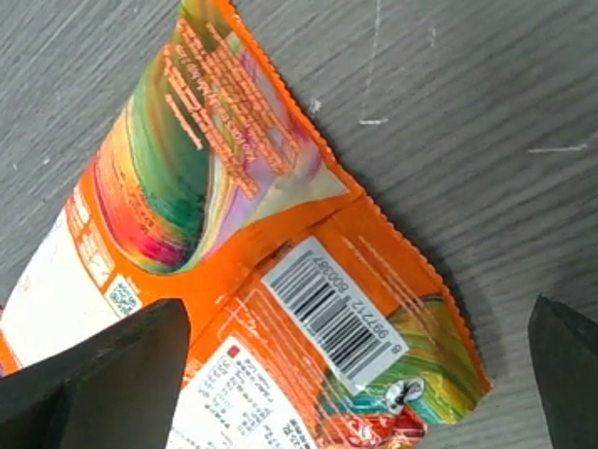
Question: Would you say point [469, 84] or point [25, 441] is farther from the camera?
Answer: point [469, 84]

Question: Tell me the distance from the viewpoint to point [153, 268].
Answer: 185 mm

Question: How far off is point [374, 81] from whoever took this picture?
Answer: 163 mm

